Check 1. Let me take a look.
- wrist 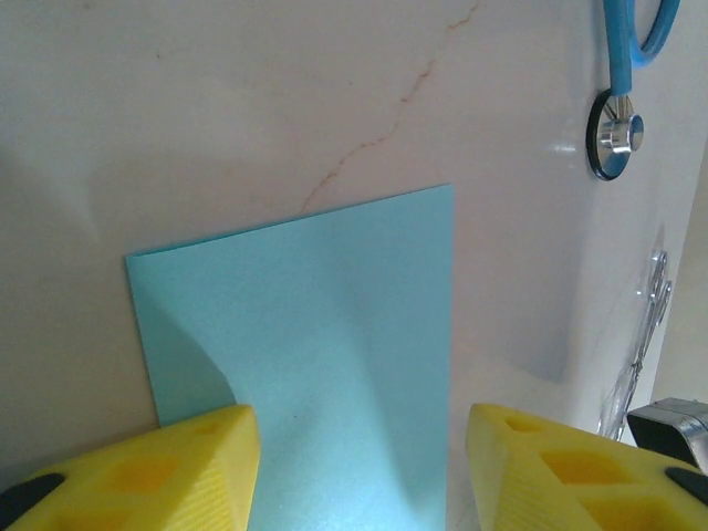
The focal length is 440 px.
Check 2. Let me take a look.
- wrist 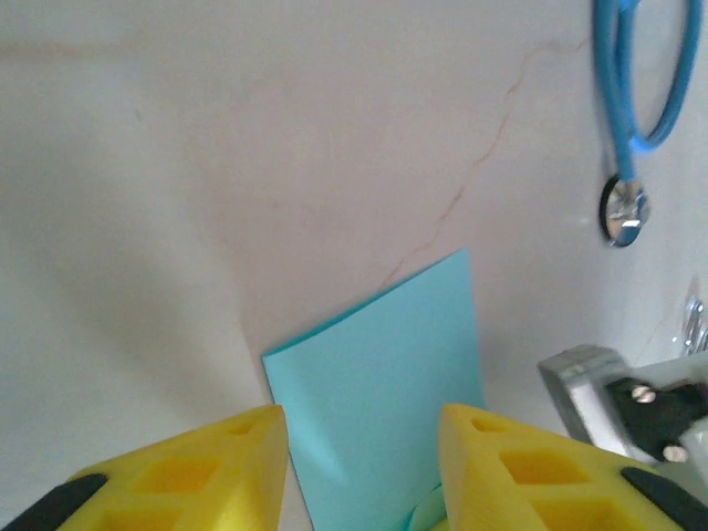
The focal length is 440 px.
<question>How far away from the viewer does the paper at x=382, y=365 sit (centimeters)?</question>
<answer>16.1</answer>
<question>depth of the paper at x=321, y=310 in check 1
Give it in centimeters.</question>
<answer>10.7</answer>
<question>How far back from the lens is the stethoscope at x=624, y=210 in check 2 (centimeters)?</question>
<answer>25.7</answer>
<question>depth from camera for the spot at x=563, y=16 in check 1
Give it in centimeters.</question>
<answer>17.1</answer>
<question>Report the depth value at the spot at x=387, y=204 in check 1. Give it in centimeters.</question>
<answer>11.7</answer>
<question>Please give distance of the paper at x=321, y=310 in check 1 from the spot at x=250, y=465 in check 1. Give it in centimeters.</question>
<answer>3.7</answer>
